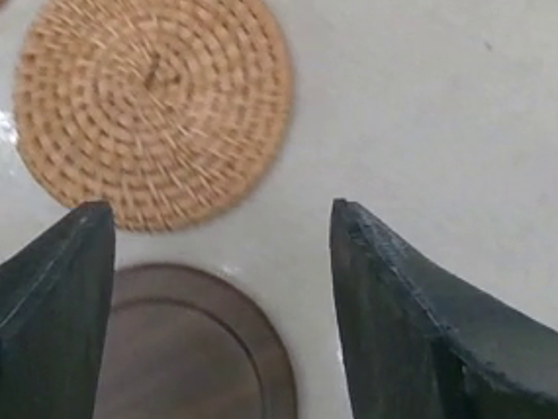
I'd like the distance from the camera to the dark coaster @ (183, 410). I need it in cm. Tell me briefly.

25.2 cm from the camera.

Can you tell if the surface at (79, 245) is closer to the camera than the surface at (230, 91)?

yes

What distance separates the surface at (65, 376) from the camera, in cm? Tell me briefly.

Roughly 11.0 cm.

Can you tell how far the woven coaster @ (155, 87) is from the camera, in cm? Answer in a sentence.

The woven coaster @ (155, 87) sits about 26.3 cm away.

